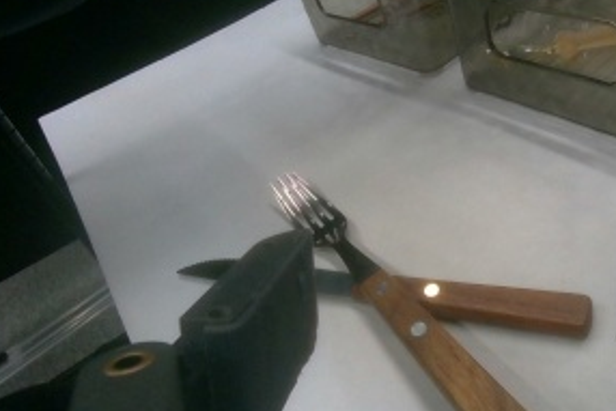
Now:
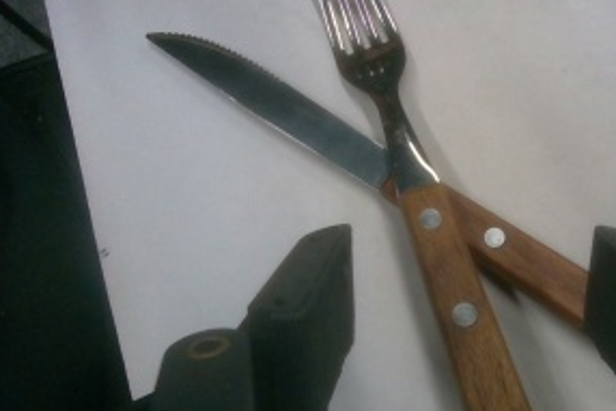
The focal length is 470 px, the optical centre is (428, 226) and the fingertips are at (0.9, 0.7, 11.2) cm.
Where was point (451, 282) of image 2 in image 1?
[404, 315]
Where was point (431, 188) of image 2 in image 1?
[377, 271]
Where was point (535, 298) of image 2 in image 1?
[480, 321]
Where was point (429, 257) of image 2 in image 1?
[387, 308]
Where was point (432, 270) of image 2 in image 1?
[391, 315]
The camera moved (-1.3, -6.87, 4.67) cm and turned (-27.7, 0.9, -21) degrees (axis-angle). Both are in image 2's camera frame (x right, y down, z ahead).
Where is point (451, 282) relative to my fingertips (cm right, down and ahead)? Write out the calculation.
Same point in image 1: (404, 315)
Lens distortion: small
With the camera's turn undone = (404, 315) rotated by (27.7, -0.9, 21) degrees = (407, 71)
Parallax in y = 71 - 282 = -211 px
Pixels from centre = 71 - 226 = -155 px
Depth = (focal length × move down - pixels from centre × move ahead) / parallax = (470 × (-6.87) - (-155) × 4.67) / (-211) = (-3228.9 - (-723.85)) / (-211) = -2505.05 / (-211) = 11.9 cm
Right of the camera = (x - centre x) × depth / focal length = (451 - 428) × 11.9 / 470 = 0.6 cm
Down from the camera = (y - centre y) × depth / focal length = (282 - 226) × 11.9 / 470 = 1.4 cm
From the fingertips = (right, down, depth) - fingertips = (0.6, 1.4, 11.9) - (0.9, 0.7, 11.2) = (-0.3, 0.7, 0.7) cm
Between the fingers? yes
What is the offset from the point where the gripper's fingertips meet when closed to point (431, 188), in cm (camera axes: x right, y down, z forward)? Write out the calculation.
Same point in image 1: (377, 271)
Lens distortion: small
With the camera's turn undone = (377, 271) rotated by (27.7, -0.9, 21) degrees = (395, 14)
Parallax in y = 14 - 188 = -174 px
Pixels from centre = 14 - 226 = -212 px
Depth = (focal length × move down - pixels from centre × move ahead) / parallax = (470 × (-6.87) - (-212) × 4.67) / (-174) = (-3228.9 - (-990.04)) / (-174) = -2238.86 / (-174) = 12.9 cm
Right of the camera = (x - centre x) × depth / focal length = (431 - 428) × 12.9 / 470 = 0.1 cm
Down from the camera = (y - centre y) × depth / focal length = (188 - 226) × 12.9 / 470 = -1.0 cm
From the fingertips = (right, down, depth) - fingertips = (0.1, -1.0, 12.9) - (0.9, 0.7, 11.2) = (-0.8, -1.7, 1.7) cm
Between the fingers? no
